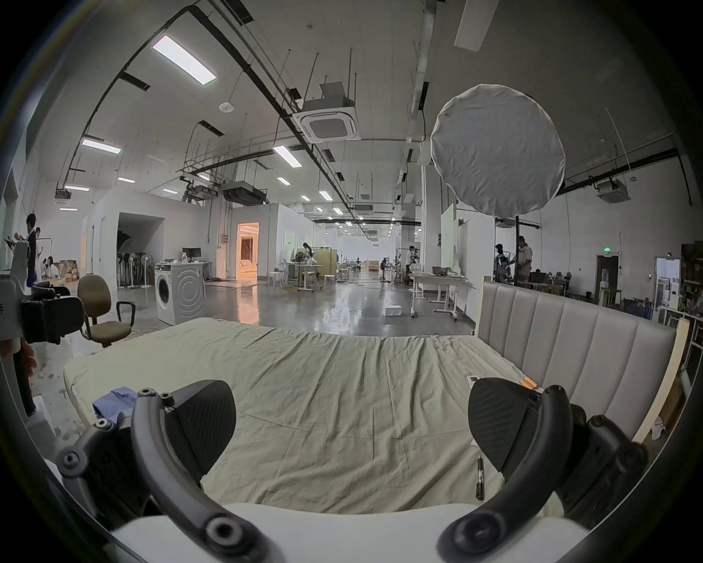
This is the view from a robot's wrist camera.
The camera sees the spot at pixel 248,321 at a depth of 2.912 m.
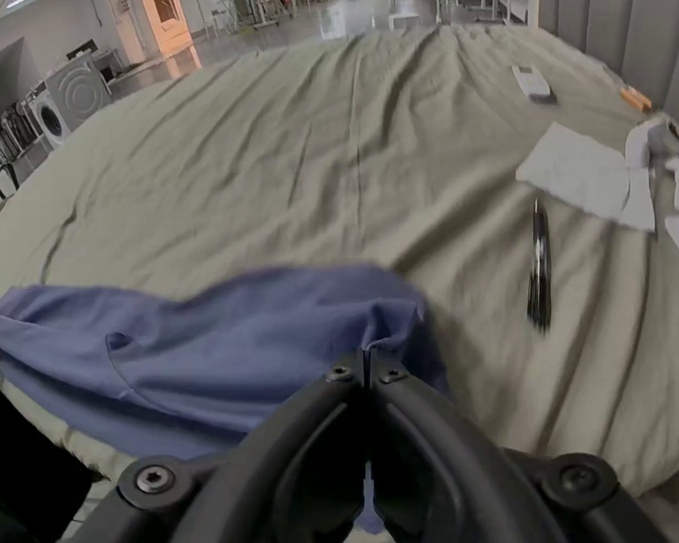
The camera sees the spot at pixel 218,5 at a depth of 4.541 m.
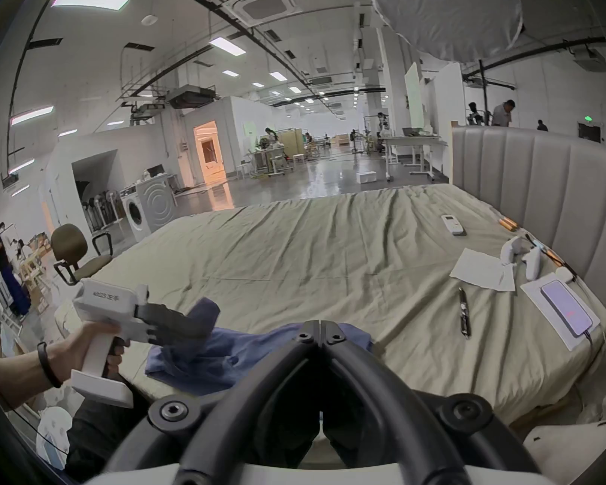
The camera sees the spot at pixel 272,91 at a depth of 6.751 m.
